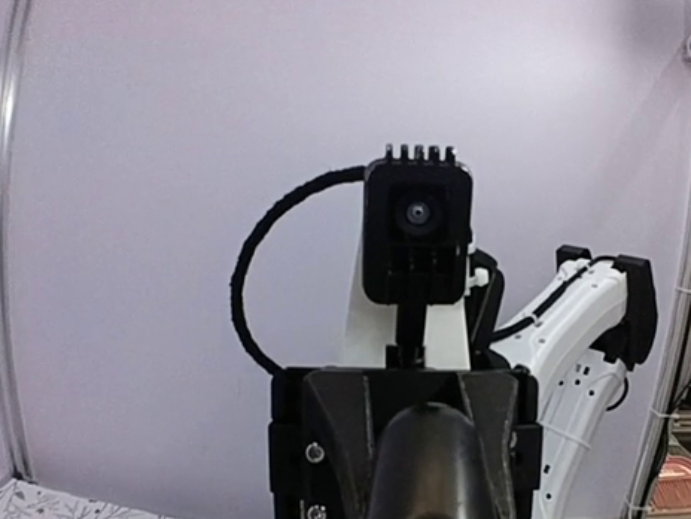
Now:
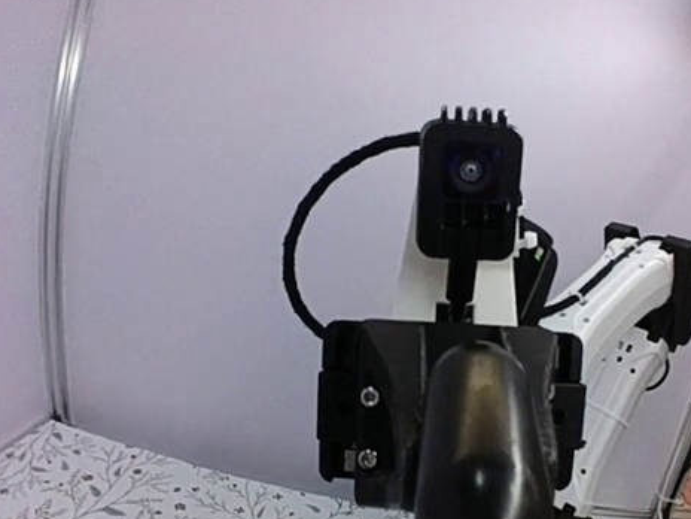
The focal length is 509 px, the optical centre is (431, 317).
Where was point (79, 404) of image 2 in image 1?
[39, 458]
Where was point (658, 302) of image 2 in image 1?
[613, 321]
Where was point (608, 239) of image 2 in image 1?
[560, 261]
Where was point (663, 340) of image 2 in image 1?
[620, 360]
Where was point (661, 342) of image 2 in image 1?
[619, 362]
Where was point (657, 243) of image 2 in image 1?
[609, 263]
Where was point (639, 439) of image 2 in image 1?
[603, 451]
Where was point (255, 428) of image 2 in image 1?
[216, 473]
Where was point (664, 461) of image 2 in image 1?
[631, 470]
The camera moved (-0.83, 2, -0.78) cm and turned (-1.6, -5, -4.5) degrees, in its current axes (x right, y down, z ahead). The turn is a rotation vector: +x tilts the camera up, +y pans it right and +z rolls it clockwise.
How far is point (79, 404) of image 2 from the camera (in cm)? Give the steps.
Match in image 1: (39, 458)
Lens distortion: too large to triangulate
Depth by eye ≈ 73.1 cm
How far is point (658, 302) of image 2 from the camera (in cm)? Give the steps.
Match in image 1: (613, 321)
Lens distortion: too large to triangulate
Depth by eye ≈ 42.4 cm
